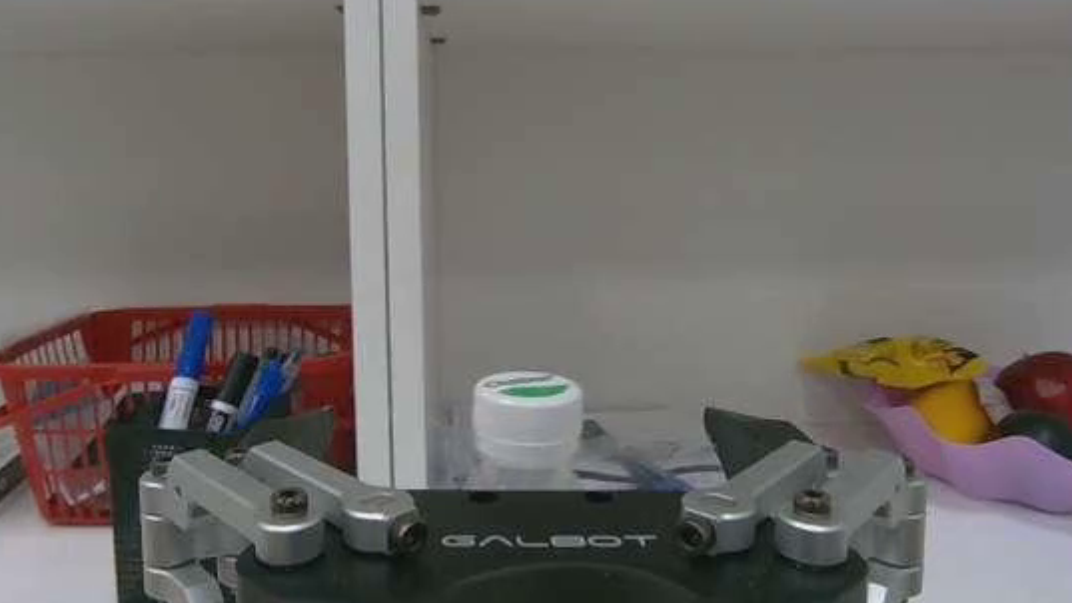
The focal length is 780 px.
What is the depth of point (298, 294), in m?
0.661
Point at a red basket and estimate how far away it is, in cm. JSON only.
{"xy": [126, 372], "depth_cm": 47.3}
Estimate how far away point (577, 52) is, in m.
0.642
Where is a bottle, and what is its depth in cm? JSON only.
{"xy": [526, 412], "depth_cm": 22.0}
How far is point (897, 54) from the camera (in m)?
0.650
